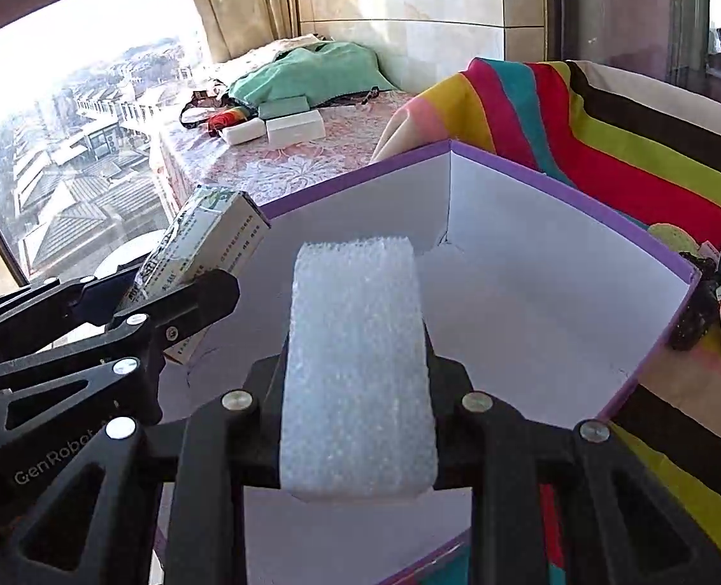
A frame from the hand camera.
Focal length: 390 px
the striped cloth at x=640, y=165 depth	38 cm
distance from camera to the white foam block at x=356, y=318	9 cm
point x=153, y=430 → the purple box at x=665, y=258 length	26 cm
